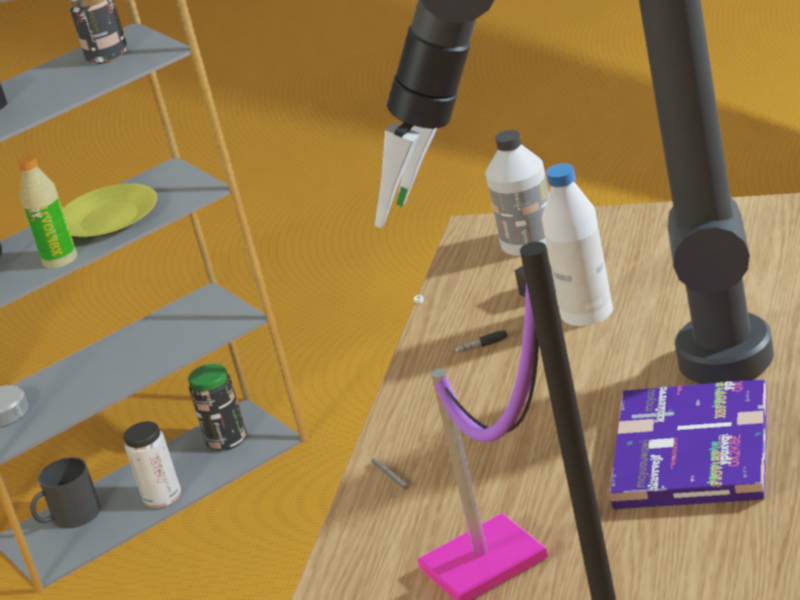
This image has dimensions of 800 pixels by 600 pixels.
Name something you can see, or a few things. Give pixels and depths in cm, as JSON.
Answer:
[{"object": "box", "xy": [690, 445], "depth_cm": 206.6}, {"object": "plug", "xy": [485, 340], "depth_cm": 233.7}]

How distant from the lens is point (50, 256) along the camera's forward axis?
3408 mm

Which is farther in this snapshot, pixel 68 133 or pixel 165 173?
pixel 68 133

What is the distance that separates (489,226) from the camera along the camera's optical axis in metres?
2.58

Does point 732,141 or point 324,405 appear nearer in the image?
point 324,405

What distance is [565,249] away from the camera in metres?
2.29

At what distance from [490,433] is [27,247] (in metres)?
1.83

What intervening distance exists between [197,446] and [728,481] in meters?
1.98

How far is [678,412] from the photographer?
6.952 feet

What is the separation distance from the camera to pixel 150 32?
11.500 feet

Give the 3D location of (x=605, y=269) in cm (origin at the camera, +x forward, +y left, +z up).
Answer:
(233.5, -23.2, 3.4)

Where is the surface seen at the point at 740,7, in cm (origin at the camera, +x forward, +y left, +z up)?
(502.8, -82.9, 71.2)

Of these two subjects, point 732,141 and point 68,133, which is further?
point 68,133

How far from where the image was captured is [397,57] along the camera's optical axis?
17.055ft

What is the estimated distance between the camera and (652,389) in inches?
85.21

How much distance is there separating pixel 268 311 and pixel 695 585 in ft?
5.99

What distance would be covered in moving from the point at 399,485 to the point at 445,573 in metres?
0.18

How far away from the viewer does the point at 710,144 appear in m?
2.06
